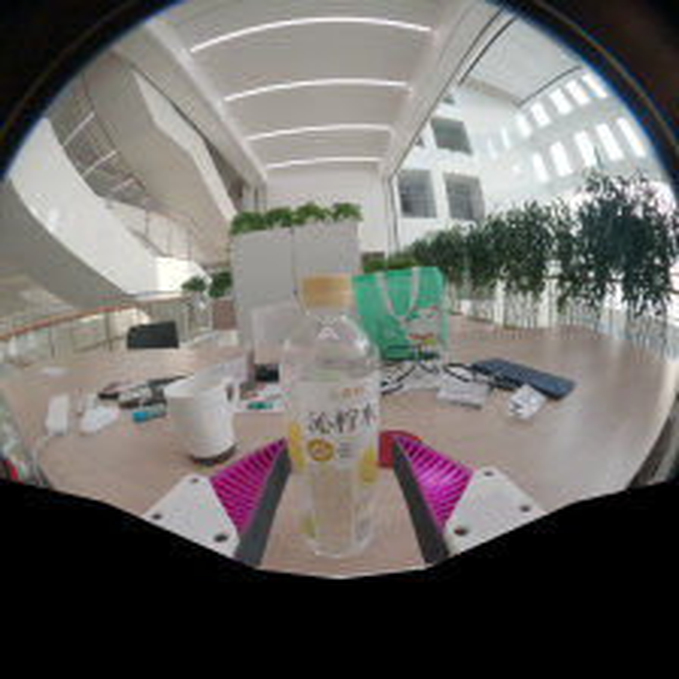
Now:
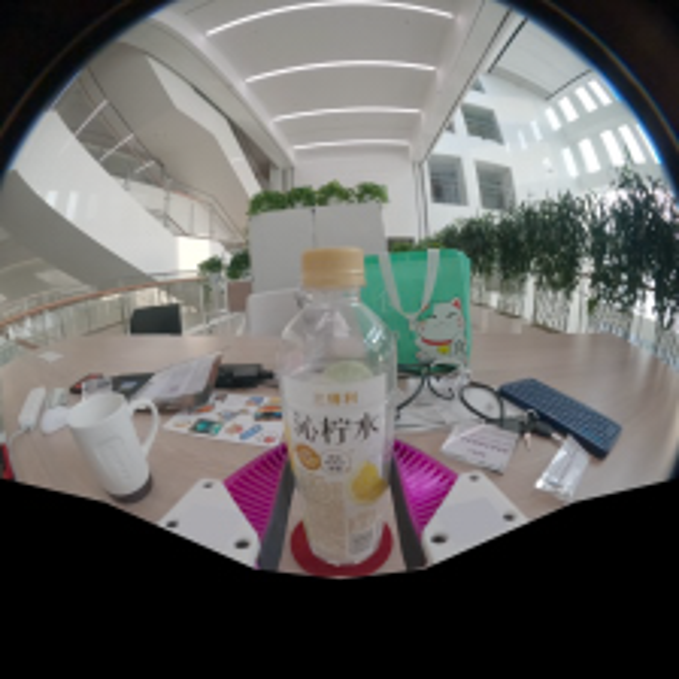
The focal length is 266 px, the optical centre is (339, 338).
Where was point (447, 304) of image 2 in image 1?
[427, 307]
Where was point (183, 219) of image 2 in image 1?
[161, 240]
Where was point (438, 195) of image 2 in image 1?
[407, 209]
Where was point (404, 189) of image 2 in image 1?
[374, 205]
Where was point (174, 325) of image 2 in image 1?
[171, 340]
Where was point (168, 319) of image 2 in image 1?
[165, 335]
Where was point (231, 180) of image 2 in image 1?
[207, 200]
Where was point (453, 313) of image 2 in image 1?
[432, 314]
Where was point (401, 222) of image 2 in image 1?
[372, 238]
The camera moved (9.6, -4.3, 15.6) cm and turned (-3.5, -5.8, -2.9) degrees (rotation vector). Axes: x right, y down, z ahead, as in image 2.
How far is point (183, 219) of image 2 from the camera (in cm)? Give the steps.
Same point in image 1: (161, 240)
Lens distortion: too large to triangulate
Estimated depth ≈ 475.3 cm
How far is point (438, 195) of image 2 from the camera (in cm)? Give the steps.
Same point in image 1: (407, 209)
Lens distortion: too large to triangulate
Estimated depth ≈ 618.6 cm
